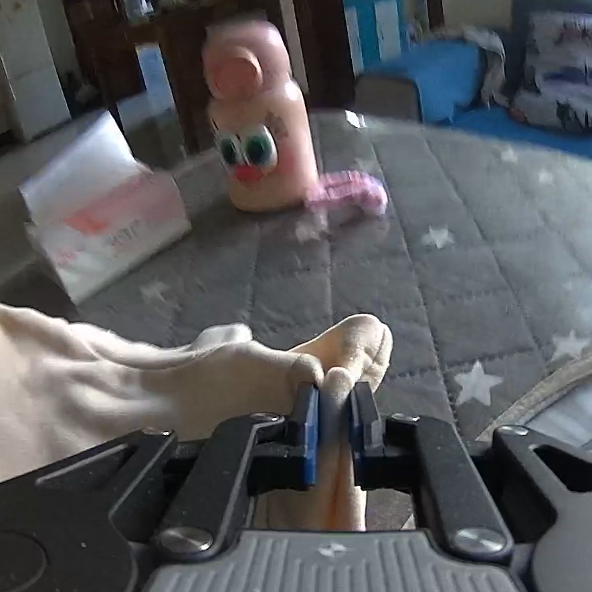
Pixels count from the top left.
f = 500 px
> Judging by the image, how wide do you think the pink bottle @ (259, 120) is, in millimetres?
77
